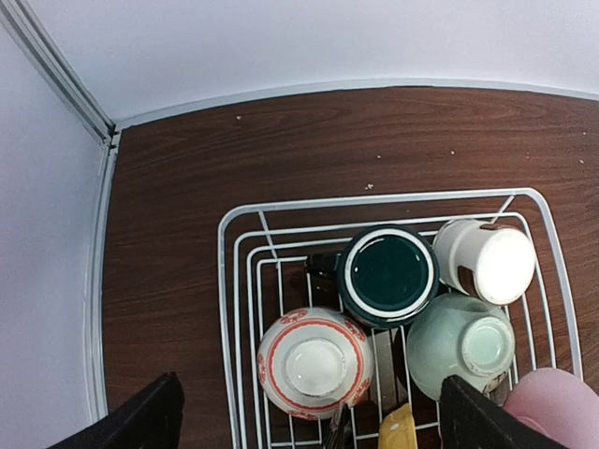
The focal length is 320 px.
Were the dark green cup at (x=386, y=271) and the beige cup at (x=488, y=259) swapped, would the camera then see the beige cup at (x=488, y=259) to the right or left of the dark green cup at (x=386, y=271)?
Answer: left
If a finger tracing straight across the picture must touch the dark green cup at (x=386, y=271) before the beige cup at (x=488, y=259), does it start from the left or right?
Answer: left
